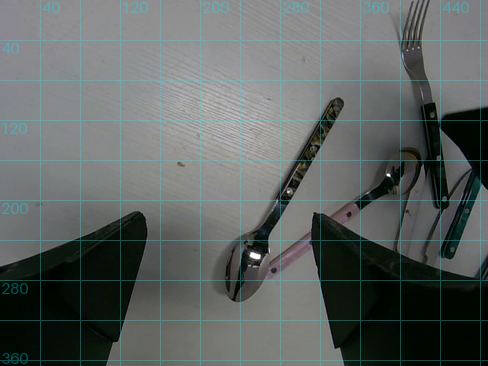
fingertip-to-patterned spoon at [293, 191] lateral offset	57mm right
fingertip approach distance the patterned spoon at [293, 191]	92mm
